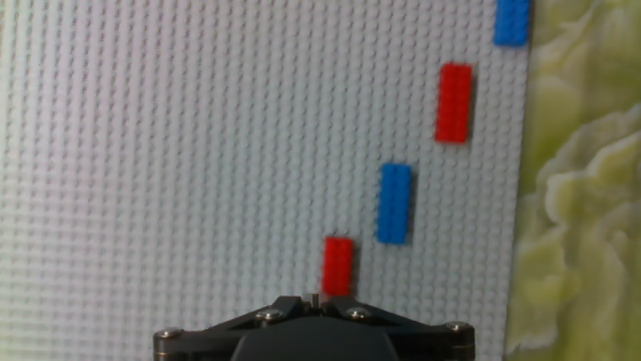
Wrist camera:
Which side edge, left or right, could the red block at [455, 85] reach only after the longer sideways trip?
left
If someone looks at this photo as it is, which side, right or left, should they search for the red block at [455, 85]?
right
